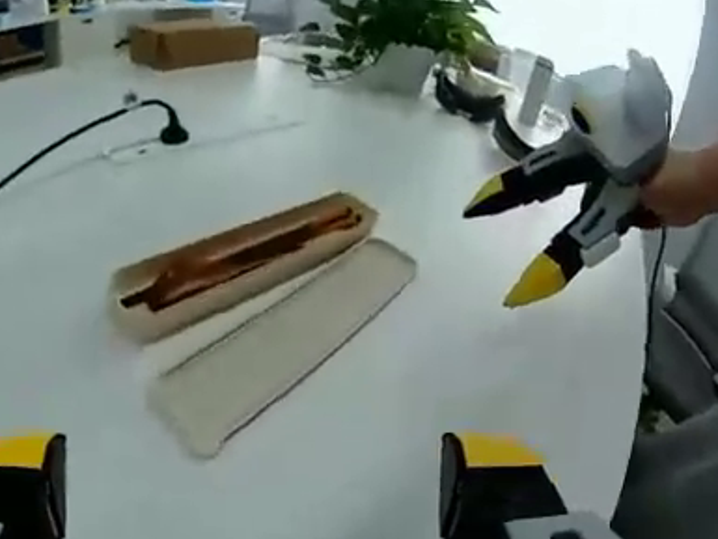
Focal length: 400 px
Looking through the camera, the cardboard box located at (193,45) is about 73 centimeters away.
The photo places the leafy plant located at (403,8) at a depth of 77 centimeters.
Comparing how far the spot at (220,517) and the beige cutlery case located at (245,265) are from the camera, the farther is the beige cutlery case located at (245,265).
